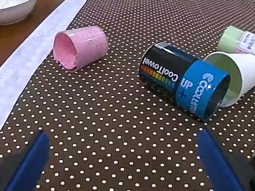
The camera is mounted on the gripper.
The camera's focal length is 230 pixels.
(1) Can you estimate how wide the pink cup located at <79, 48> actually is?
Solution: About 61mm.
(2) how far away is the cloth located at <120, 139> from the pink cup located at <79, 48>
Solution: About 150mm.
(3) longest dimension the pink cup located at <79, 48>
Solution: About 98mm.
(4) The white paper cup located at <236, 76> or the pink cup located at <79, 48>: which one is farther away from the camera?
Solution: The pink cup.
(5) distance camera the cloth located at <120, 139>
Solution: About 253mm.
